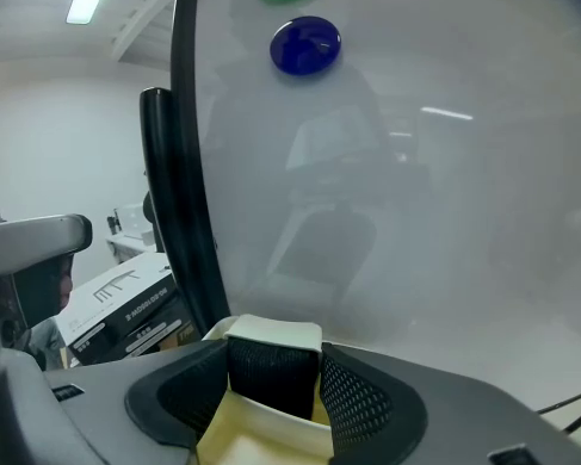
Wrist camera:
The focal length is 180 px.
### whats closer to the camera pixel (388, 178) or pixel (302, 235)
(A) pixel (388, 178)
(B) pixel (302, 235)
(A)

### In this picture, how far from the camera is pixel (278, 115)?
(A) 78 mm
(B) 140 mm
(A)

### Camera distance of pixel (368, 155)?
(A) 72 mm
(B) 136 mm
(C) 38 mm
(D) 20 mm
(A)

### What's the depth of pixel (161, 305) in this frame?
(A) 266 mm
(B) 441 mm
(B)

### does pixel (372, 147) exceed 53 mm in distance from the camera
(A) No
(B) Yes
(B)

